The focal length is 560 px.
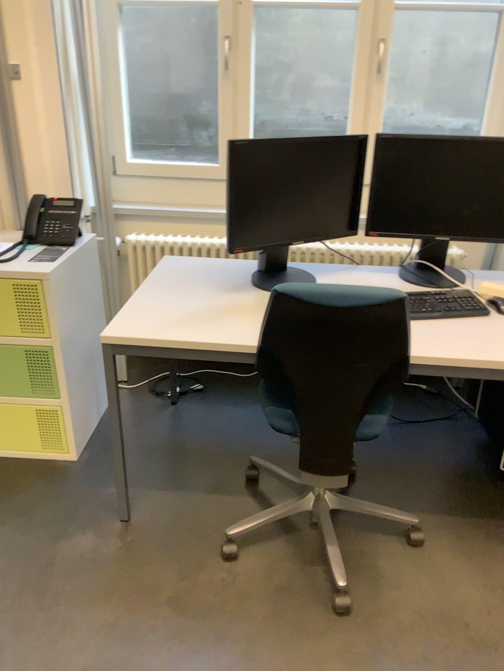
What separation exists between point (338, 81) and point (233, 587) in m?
3.82

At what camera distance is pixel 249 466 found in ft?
7.11

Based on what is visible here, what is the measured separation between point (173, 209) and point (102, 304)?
2.11ft

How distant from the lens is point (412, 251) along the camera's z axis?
8.23 feet

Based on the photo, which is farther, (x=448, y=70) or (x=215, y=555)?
(x=448, y=70)

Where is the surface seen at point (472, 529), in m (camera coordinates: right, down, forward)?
(0.78, 0.71, 1.95)

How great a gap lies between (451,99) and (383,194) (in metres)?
2.83

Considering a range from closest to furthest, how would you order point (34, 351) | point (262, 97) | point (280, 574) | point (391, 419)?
point (280, 574) → point (34, 351) → point (391, 419) → point (262, 97)

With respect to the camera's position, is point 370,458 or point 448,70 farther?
point 448,70

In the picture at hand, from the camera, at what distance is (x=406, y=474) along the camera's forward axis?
7.24 ft

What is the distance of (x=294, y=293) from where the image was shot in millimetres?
1423

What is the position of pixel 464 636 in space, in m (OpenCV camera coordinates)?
(0.61, 0.88, 1.58)

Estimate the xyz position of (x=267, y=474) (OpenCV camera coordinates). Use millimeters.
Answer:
(65, 563, 2135)

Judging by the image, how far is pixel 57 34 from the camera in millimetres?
2230

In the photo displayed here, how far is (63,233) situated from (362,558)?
162 cm

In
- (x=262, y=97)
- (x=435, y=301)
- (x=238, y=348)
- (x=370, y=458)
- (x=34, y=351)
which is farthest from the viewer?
(x=262, y=97)

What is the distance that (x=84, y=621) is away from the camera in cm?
160

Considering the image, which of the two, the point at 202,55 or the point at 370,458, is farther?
the point at 202,55

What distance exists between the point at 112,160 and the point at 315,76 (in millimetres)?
2167

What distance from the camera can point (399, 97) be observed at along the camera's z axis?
433cm

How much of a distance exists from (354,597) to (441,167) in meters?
1.45

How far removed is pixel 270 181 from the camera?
1.86 m

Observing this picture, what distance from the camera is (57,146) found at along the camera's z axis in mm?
2322
